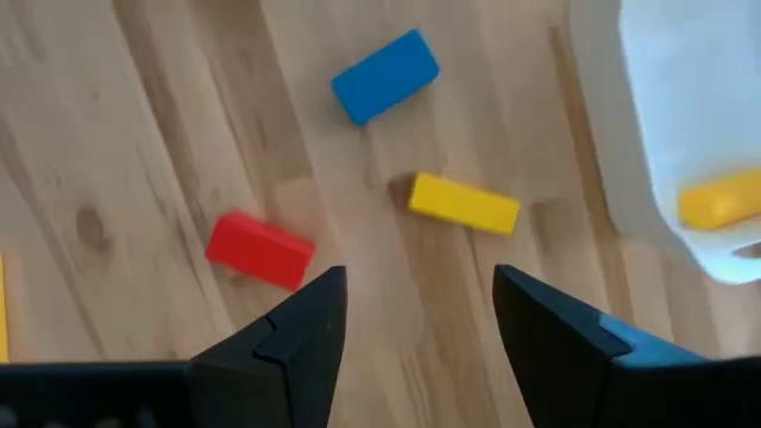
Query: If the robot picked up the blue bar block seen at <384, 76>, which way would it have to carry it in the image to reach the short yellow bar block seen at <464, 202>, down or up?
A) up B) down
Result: B
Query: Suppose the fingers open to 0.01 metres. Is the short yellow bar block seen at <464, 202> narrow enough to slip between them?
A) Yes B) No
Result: B
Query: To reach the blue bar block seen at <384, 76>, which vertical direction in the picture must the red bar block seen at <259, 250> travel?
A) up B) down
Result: A
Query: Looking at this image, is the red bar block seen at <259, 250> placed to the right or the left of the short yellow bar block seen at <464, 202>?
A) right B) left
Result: B
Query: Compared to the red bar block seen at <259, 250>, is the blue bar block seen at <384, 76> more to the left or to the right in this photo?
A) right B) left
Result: A
